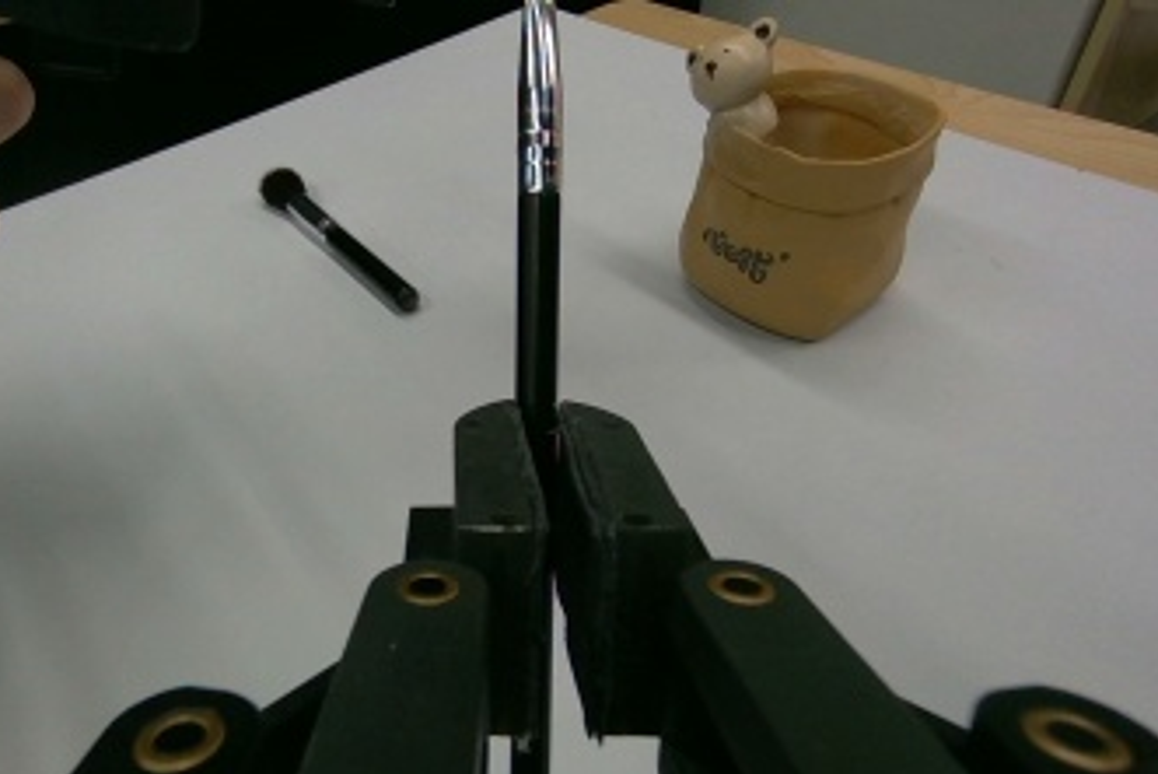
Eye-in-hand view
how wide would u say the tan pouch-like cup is roughly 7.6 centimeters
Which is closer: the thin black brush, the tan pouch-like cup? the thin black brush
